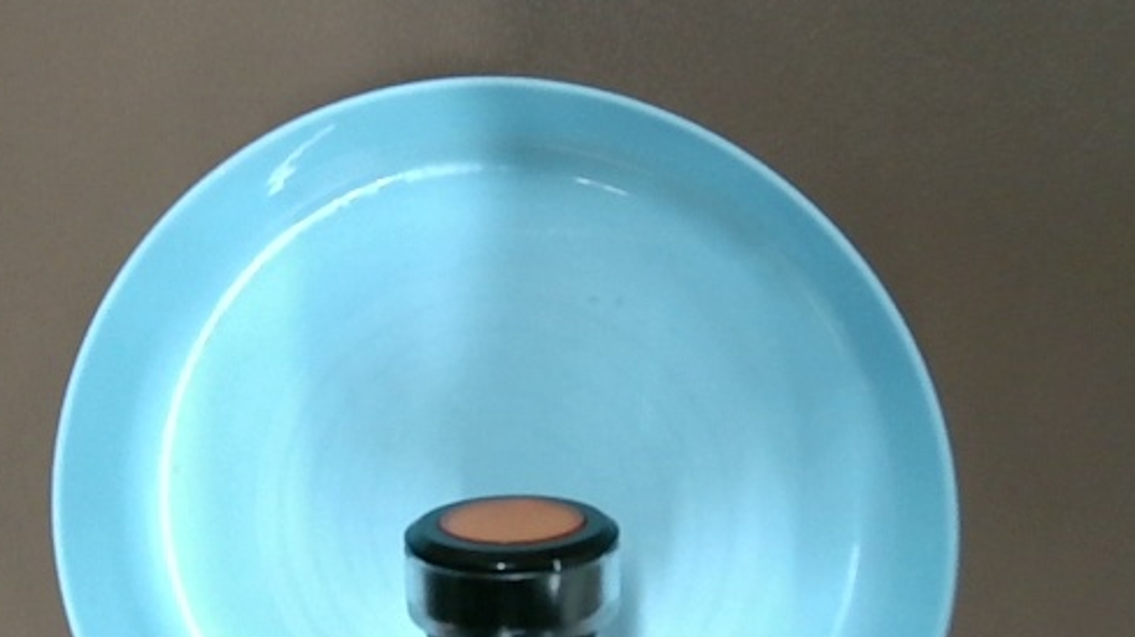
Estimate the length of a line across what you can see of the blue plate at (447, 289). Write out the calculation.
True size ≈ 18.2 cm
Edges: (59, 441), (947, 445)
Size in the image = √((947 − 59)² + (445 − 441)²) = 888 px
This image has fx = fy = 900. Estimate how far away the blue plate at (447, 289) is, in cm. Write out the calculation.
Distance from the camera = focal length × true size / size in the image = 900 × 18.2 / 888 = 18.4 cm
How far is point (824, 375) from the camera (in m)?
0.186
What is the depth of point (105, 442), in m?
0.193
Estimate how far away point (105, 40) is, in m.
0.195
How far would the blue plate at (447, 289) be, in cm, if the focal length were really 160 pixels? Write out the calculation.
Distance from the camera = focal length × true size / size in the image = 160 × 18.2 / 888 = 3.3 cm
